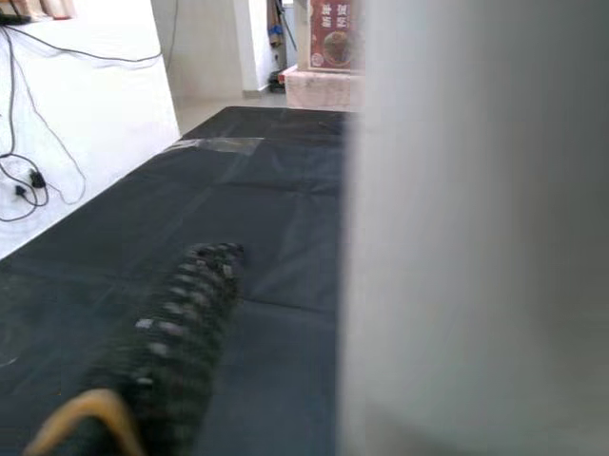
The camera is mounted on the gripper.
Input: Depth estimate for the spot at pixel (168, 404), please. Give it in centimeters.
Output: Roughly 6.4 cm.
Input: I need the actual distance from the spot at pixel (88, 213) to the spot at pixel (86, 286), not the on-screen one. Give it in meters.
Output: 0.122 m or so.
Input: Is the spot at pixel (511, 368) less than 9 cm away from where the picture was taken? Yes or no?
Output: Yes
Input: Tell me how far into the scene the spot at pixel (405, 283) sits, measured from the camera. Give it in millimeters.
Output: The depth is 62 mm.
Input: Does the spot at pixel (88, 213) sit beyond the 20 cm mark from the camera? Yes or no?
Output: Yes
